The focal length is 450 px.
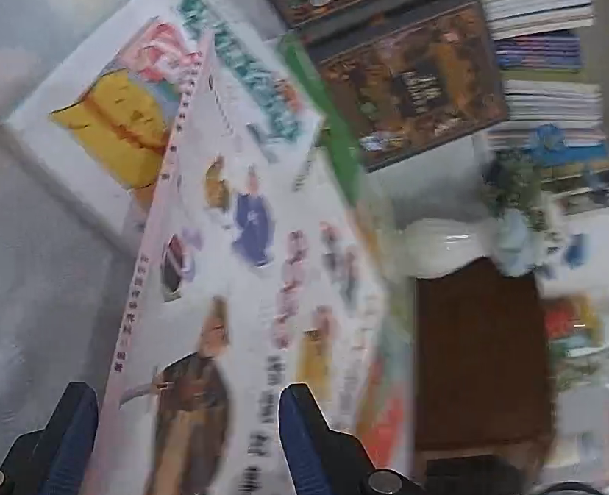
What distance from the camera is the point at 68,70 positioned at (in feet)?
0.51

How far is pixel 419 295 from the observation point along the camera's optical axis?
77.5cm

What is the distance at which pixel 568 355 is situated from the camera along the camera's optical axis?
0.91m

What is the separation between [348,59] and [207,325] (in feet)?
1.26

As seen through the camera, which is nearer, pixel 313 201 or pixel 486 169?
pixel 313 201

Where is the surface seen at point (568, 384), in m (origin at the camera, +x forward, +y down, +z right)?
(0.876, 0.284, 0.623)

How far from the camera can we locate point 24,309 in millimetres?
127

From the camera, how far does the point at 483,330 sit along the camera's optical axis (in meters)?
0.69

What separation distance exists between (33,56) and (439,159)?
0.60m

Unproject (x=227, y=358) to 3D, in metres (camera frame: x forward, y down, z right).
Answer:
(0.214, 0.054, -0.036)

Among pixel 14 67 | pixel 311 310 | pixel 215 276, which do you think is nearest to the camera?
pixel 14 67

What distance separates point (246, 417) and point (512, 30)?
578 millimetres

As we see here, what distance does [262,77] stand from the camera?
293 mm

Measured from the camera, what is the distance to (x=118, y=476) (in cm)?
14.6

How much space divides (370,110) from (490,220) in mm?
248

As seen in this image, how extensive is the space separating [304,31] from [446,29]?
6.42 inches

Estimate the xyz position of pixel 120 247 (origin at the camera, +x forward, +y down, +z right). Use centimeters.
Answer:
(17.4, 0.0, -7.4)

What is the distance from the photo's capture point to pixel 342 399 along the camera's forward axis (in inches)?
12.91

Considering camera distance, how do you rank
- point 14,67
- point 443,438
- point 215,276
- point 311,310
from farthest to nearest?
point 443,438 → point 311,310 → point 215,276 → point 14,67

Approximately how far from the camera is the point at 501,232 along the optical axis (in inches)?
24.12

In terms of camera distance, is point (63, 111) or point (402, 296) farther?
point (402, 296)

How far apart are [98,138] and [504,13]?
1.832 ft
